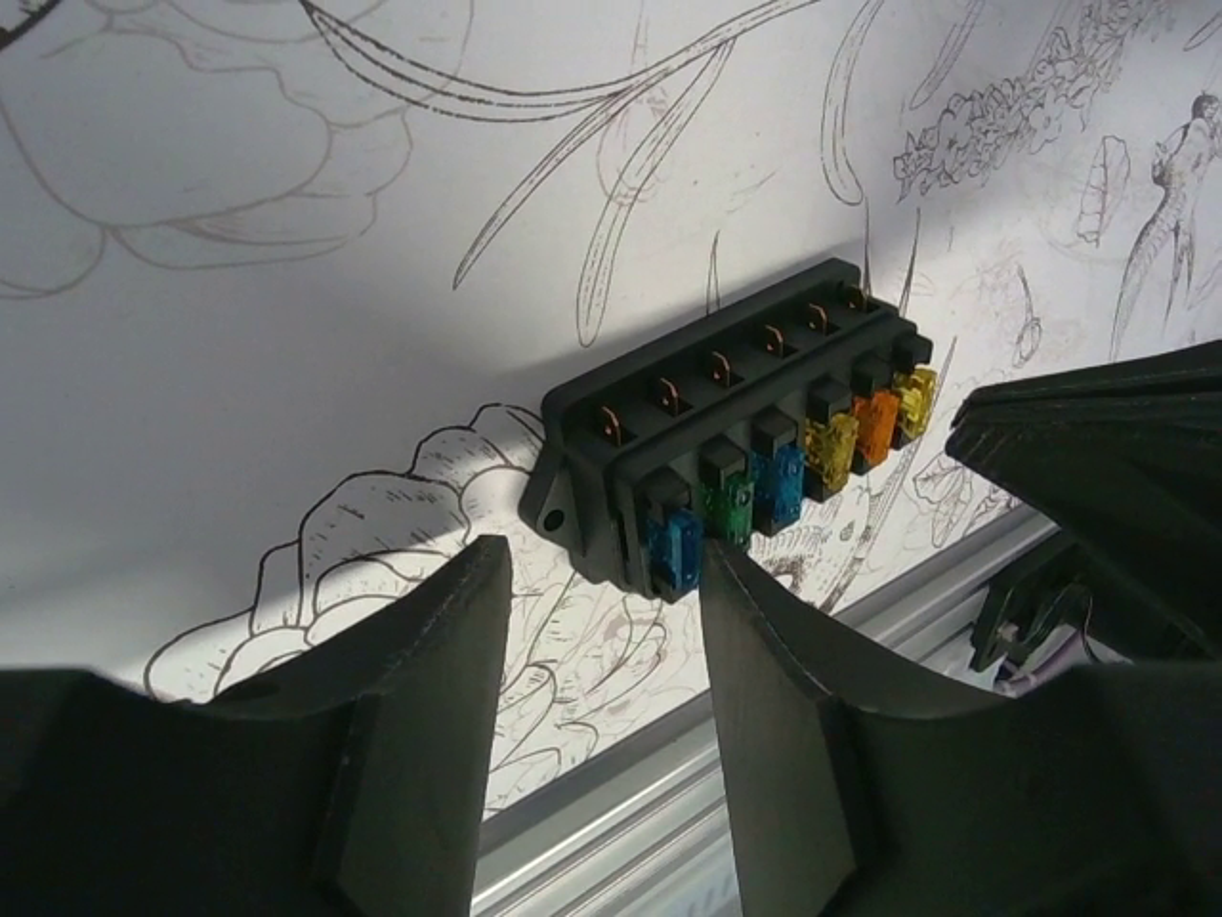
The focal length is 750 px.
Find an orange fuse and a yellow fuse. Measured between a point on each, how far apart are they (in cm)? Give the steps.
Orange fuse: at (875, 411), depth ≈ 17.2 cm
Yellow fuse: at (913, 390), depth ≈ 17.9 cm
Gap across the image ≈ 1.3 cm
Depth gap = 17.9 - 17.2 = 0.7 cm
Straight-line distance = sqrt(gap across the image^2 + depth gap^2) = sqrt(1.3^2 + 0.7^2) = 1.5 cm
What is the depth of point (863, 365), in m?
0.171
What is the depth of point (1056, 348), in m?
0.314
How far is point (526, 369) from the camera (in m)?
0.150
